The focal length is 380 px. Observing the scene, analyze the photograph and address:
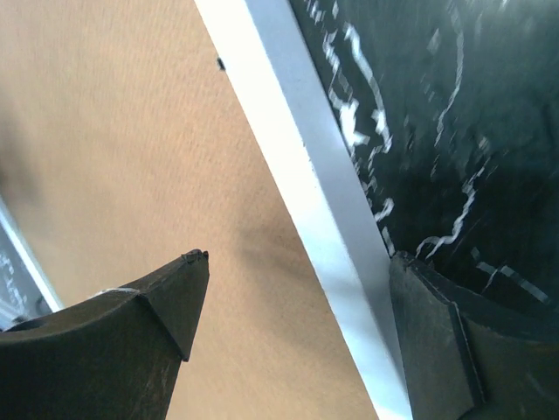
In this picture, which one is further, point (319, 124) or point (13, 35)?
point (13, 35)

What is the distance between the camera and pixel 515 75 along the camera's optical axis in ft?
0.33

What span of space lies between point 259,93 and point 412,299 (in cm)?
8.8

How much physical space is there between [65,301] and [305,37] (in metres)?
0.39

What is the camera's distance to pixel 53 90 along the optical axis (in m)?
0.25

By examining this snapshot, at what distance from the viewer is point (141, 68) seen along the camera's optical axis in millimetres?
191

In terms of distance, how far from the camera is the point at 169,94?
7.28 inches

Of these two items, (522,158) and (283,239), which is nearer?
(522,158)

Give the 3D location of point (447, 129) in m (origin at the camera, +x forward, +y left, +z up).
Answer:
(0.119, -0.055, 0.026)

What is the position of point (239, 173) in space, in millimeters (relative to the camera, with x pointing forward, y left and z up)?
(175, 18, 16)

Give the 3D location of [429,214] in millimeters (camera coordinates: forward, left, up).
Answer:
(133, -55, -2)

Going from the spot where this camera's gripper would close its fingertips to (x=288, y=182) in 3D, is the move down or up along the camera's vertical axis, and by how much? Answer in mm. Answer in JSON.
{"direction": "up", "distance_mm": 30}

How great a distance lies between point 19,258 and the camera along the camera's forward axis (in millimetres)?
459

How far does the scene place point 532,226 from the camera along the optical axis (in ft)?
0.37

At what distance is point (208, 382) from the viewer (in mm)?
280

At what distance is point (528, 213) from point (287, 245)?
0.10 m

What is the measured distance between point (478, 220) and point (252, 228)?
0.10 m

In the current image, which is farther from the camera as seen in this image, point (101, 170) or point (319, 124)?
point (101, 170)

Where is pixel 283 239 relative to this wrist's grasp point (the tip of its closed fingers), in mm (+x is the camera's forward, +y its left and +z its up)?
(25, 4, 6)

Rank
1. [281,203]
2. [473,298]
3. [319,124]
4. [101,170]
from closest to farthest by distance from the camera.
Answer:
[473,298]
[319,124]
[281,203]
[101,170]

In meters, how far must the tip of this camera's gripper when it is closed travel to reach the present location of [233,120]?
0.07

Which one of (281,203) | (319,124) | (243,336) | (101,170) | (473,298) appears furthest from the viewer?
(101,170)

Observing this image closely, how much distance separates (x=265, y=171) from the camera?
0.17m

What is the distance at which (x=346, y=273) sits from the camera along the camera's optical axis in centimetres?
14.3

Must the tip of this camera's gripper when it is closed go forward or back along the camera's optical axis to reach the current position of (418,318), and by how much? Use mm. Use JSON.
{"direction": "back", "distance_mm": 45}

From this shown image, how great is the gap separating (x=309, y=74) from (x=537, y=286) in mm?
108
